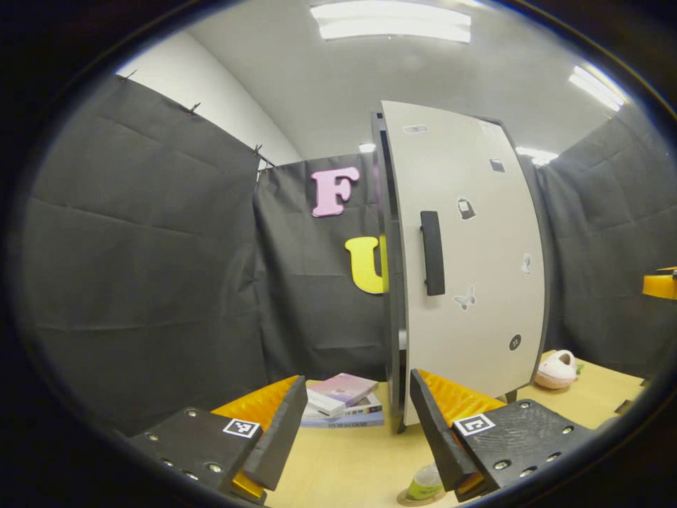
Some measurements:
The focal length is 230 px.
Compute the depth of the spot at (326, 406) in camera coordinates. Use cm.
49.9 cm
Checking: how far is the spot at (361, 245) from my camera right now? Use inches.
43.5 in
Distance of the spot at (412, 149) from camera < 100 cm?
yes
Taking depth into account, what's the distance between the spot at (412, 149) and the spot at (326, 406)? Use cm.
80.0 cm
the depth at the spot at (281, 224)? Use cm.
121.0 cm
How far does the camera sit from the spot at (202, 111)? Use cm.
111.5 cm
